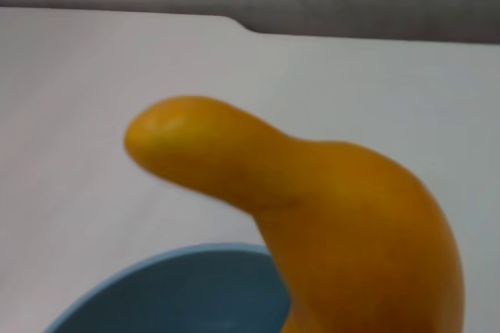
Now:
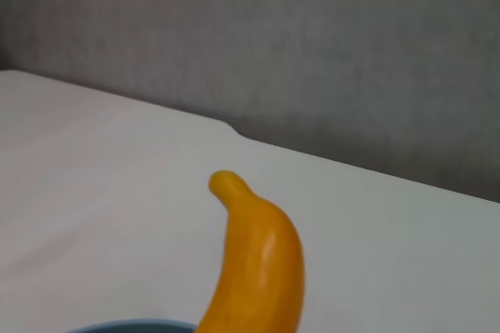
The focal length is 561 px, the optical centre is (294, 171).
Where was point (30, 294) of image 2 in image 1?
[62, 301]
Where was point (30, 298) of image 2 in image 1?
[63, 306]
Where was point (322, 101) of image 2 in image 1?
out of view
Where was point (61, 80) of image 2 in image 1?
[41, 7]
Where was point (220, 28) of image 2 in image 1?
out of view
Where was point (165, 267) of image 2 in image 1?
[199, 234]
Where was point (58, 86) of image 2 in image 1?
[38, 15]
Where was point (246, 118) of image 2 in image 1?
[250, 6]
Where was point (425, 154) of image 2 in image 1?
[476, 4]
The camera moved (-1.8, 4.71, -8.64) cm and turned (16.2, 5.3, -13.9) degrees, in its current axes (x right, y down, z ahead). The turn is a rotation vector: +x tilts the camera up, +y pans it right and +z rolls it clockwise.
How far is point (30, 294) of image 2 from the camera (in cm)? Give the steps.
Match in image 1: (62, 301)
Lens distortion: small
With the camera's turn undone = (62, 301) rotated by (-16.2, -5.3, 13.9) degrees = (-79, 415)
Parallax in y = 415 - 294 = 121 px
Pixels from centre = 415 - 171 = 244 px
Depth = (focal length * move down - pixels from centre * move ahead) / parallax = (561 * 4.71 - 244 * (-8.64)) / 121 = (2642.31 - (-2108.16)) / 121 = 4750.47 / 121 = 39.3 cm
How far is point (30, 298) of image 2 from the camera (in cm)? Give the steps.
Match in image 1: (63, 306)
Lens distortion: small
With the camera's turn undone = (63, 306) rotated by (-16.2, -5.3, 13.9) degrees = (-80, 422)
Parallax in y = 422 - 298 = 124 px
Pixels from centre = 422 - 171 = 251 px
Depth = (focal length * move down - pixels from centre * move ahead) / parallax = (561 * 4.71 - 251 * (-8.64)) / 124 = (2642.31 - (-2168.64)) / 124 = 4810.95 / 124 = 38.8 cm
